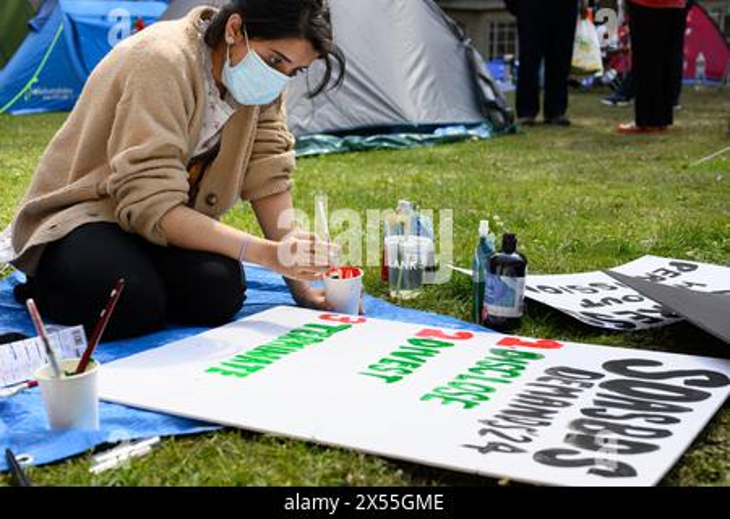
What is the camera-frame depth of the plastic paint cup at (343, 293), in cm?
240.4
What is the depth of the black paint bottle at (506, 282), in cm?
227.0
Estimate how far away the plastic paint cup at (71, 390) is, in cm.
158.3
